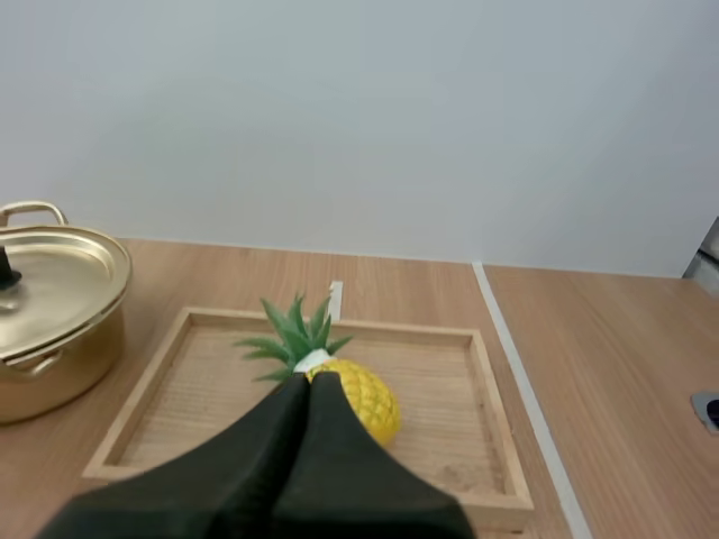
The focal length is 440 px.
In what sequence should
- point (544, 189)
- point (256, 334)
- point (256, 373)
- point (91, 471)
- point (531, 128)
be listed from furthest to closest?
point (544, 189), point (531, 128), point (256, 334), point (256, 373), point (91, 471)

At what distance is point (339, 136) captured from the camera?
44.3 centimetres

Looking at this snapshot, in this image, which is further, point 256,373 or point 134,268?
point 134,268

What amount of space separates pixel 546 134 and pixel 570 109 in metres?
0.030

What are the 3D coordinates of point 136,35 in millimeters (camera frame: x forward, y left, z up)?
(394, 206, 218)

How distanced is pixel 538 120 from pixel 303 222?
269mm

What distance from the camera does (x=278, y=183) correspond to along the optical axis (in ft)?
1.548

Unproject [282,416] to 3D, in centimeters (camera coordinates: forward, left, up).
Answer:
(8.6, 1.6, -2.8)

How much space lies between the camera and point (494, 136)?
1.444ft

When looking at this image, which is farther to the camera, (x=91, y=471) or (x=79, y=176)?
(x=79, y=176)

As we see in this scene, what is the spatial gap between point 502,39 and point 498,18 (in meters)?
0.018

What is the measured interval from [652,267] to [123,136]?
619 mm

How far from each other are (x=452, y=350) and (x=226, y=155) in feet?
0.992

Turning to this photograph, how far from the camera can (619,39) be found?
390mm

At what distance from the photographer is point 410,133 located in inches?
17.29

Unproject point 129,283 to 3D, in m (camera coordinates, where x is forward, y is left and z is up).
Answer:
(0.327, 0.176, -0.007)

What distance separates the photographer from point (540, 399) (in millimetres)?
351

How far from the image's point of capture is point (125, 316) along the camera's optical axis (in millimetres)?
398

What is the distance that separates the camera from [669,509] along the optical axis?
0.920 ft

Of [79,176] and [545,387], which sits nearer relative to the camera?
[545,387]

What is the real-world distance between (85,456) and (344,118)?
35.3 centimetres

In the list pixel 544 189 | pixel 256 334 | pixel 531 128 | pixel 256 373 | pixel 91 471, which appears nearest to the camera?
pixel 91 471

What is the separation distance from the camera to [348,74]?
16.13 inches
